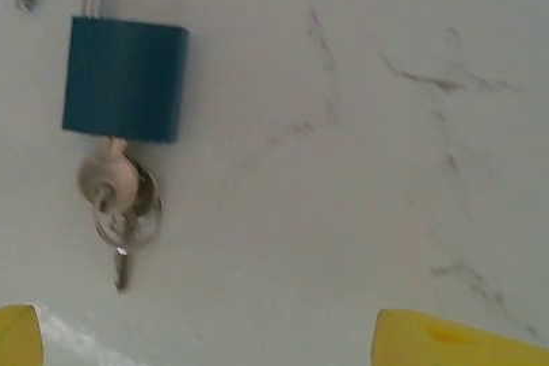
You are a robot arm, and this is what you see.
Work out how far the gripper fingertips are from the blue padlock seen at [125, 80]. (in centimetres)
5.1 cm

